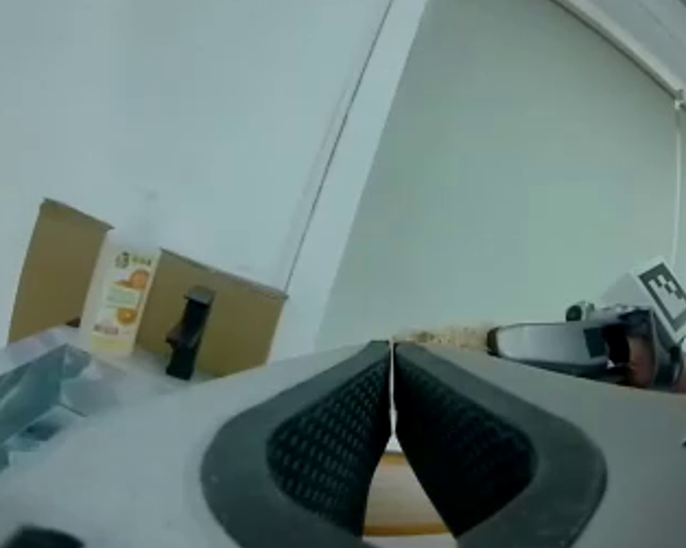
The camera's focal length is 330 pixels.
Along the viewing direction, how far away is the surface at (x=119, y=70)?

That's 63.6 cm.

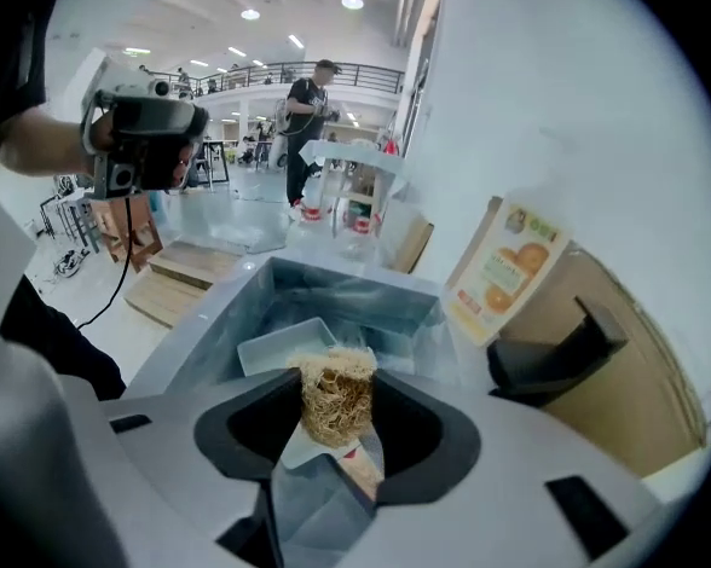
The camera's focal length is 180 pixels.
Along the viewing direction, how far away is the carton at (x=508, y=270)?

That's 19.6 cm.

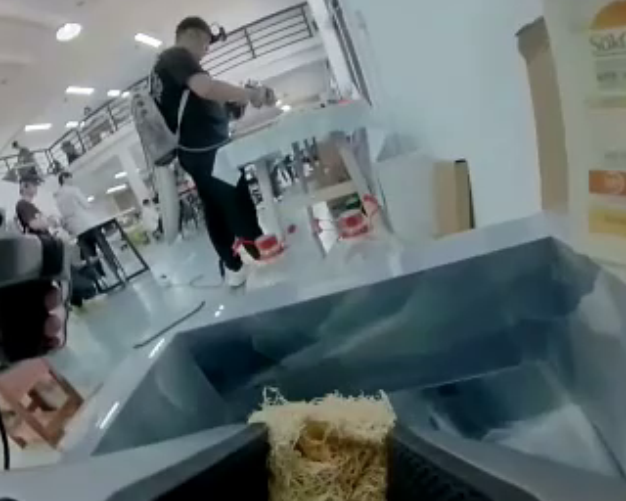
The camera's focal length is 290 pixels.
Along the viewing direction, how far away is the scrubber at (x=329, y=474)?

That's 9.0 cm.

